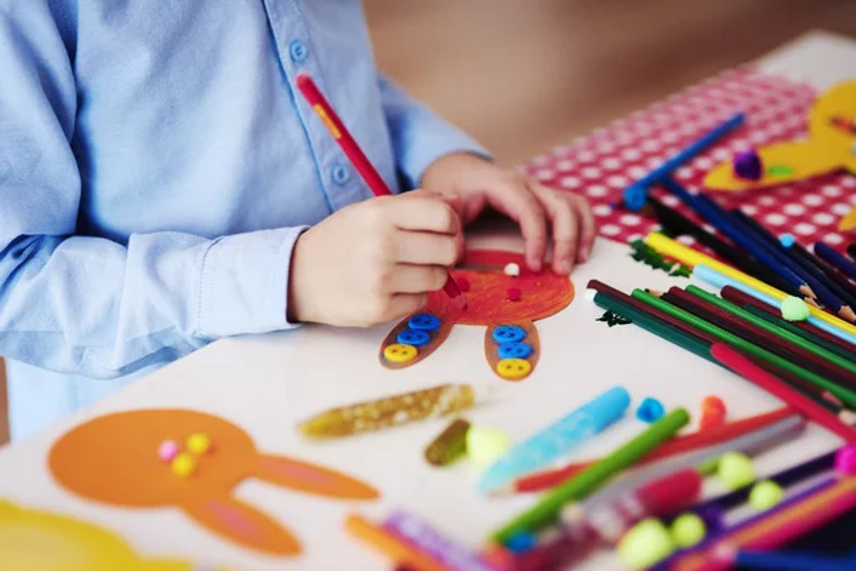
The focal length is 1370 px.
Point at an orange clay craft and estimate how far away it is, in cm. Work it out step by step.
Pixel: (189, 473)
Edge pixels: (54, 444), (377, 496)
Size in pixels = sqrt((377 - 54)^2 + (496 - 444)^2) = 327 px
Actual size ≈ 13.7 cm
Depth = focal length * actual size / size in pixels = 1370 * 13.7 / 327 = 57.4 cm
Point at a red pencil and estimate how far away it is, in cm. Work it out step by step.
Pixel: (659, 453)
Edge pixels: (502, 490), (793, 413)
Size in pixels = sqrt((793 - 502)^2 + (490 - 413)^2) = 301 px
Actual size ≈ 12.7 cm
Depth = focal length * actual size / size in pixels = 1370 * 12.7 / 301 = 57.8 cm
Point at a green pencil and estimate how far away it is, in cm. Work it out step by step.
Pixel: (594, 476)
Edge pixels: (495, 540), (688, 413)
Size in pixels = sqrt((688 - 495)^2 + (540 - 413)^2) = 231 px
Actual size ≈ 9.2 cm
Depth = focal length * actual size / size in pixels = 1370 * 9.2 / 231 = 54.6 cm
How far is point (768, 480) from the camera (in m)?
0.553
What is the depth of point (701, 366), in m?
0.630
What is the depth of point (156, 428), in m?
0.596
